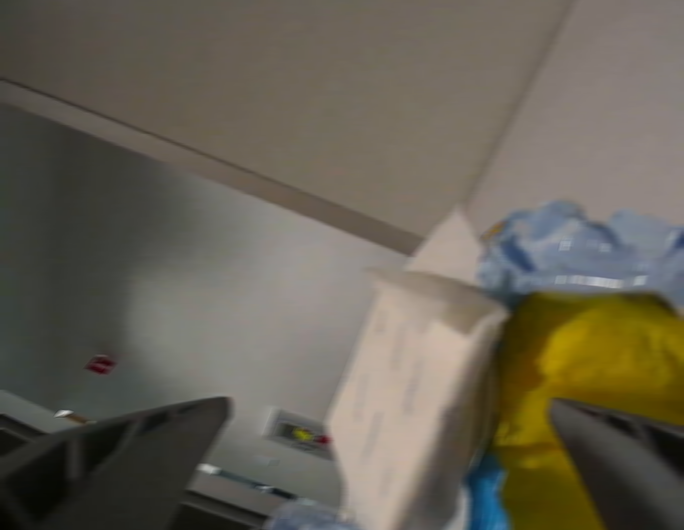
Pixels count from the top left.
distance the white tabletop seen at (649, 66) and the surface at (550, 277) approx 261 mm
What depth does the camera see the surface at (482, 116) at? The camera is 649 mm from the surface at (482, 116).
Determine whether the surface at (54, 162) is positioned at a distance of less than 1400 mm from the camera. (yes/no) No
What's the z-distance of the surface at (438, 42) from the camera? Close to 615 mm.
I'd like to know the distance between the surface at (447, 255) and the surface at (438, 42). They're about 493 mm apart.
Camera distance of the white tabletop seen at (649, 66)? Roughly 325 mm from the viewpoint.
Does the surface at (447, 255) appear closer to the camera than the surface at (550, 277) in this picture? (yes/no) No
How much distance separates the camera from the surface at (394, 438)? It's about 172 mm away.
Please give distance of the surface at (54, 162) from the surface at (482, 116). Somewhere around 2417 mm.
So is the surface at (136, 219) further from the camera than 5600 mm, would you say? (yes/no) No
